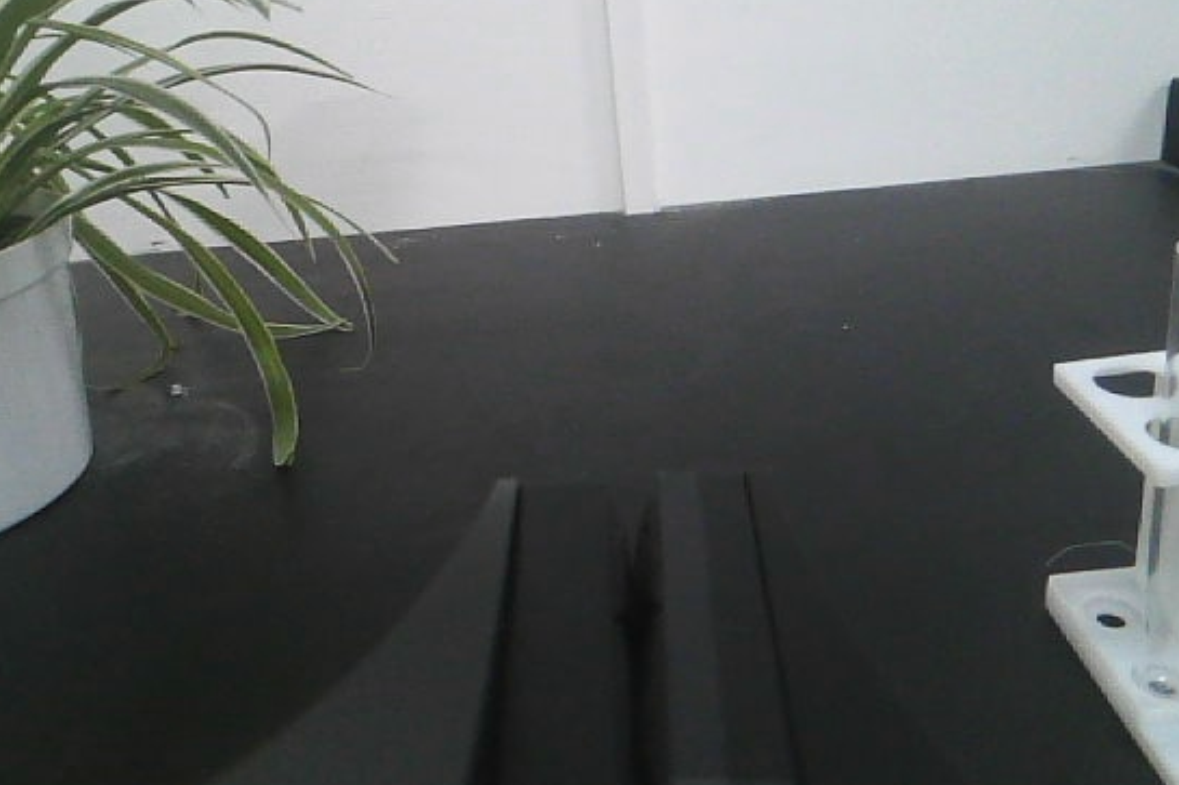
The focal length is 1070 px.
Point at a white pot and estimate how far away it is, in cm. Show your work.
Location: (14, 409)
Endpoints: (25, 241), (25, 520)
Apparent size = 520 − 241 = 279 px
Real size ≈ 13.0 cm
Distance from the camera = focal length × real size / apparent size = 1070 × 13.0 / 279 = 49.9 cm
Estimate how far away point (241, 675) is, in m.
0.381
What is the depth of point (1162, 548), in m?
0.337
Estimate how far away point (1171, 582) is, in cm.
34.0
